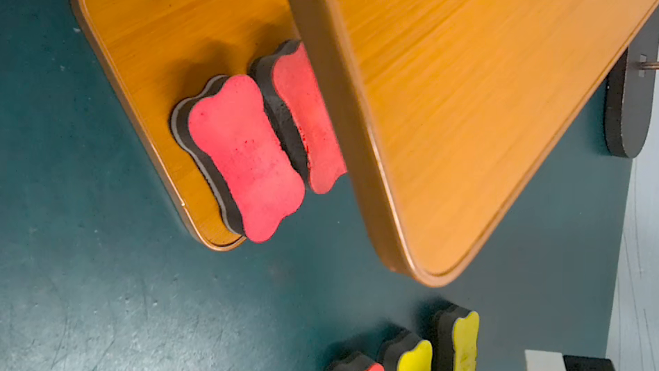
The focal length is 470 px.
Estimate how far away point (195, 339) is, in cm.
22.9
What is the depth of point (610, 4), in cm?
15.8
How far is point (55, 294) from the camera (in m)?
0.187
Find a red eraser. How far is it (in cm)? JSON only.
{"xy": [218, 121], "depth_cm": 19.7}
